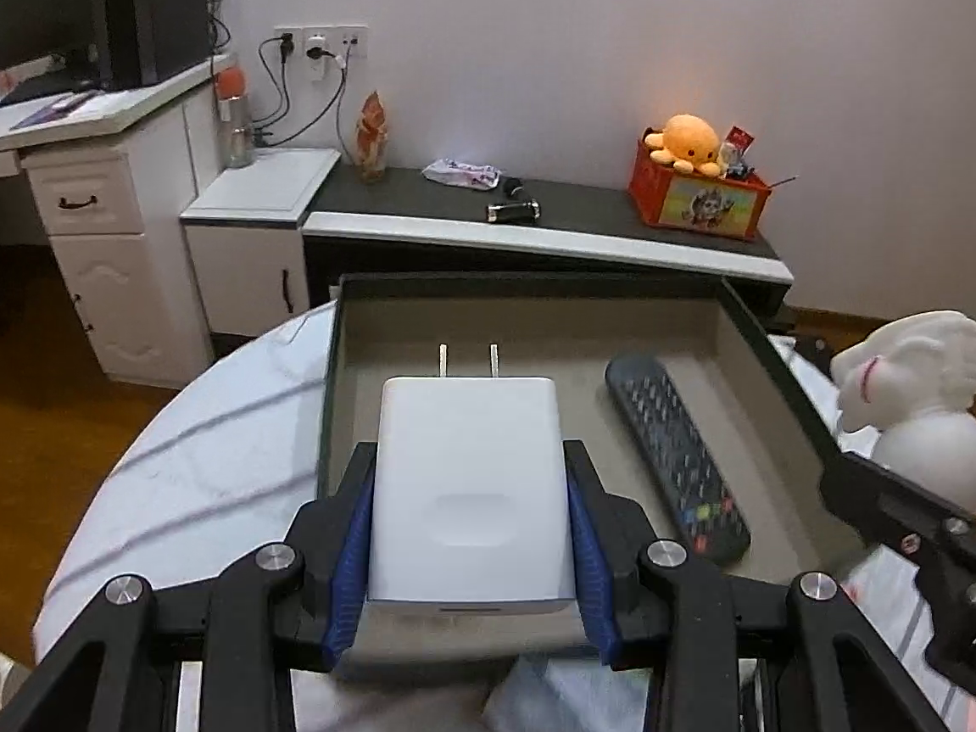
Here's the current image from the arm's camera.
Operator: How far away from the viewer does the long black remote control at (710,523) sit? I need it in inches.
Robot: 9.7 inches.
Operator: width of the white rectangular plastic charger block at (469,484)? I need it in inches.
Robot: 1.5 inches.
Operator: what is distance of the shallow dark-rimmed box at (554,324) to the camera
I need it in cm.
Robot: 36.4 centimeters.
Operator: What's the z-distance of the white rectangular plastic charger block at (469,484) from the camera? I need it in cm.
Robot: 10.3 centimeters.
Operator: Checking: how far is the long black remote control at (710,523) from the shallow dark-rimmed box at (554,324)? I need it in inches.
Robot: 6.9 inches.
